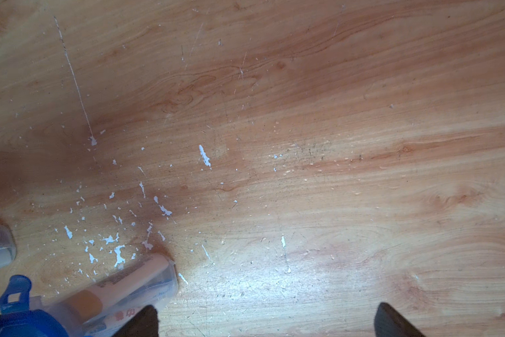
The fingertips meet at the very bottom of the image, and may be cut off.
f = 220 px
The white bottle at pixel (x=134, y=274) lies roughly 22 centimetres from the fingertips.
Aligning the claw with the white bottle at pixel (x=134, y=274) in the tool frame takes 15 centimetres left and 11 centimetres down.
